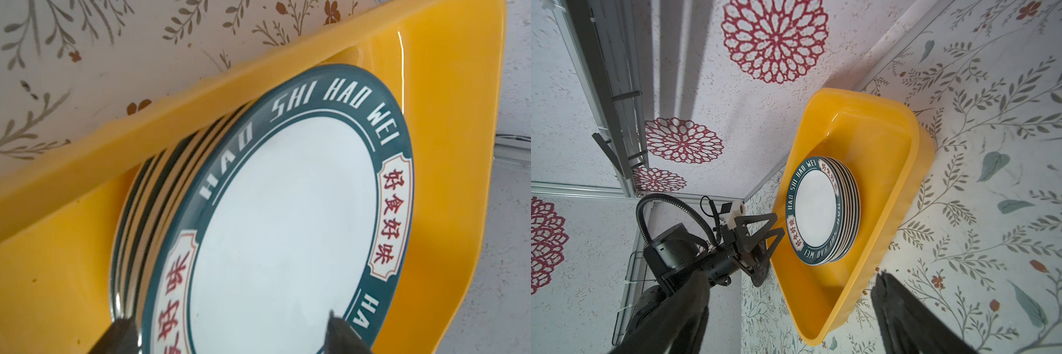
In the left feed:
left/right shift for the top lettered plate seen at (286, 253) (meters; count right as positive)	0.03
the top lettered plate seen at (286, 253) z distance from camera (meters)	0.17
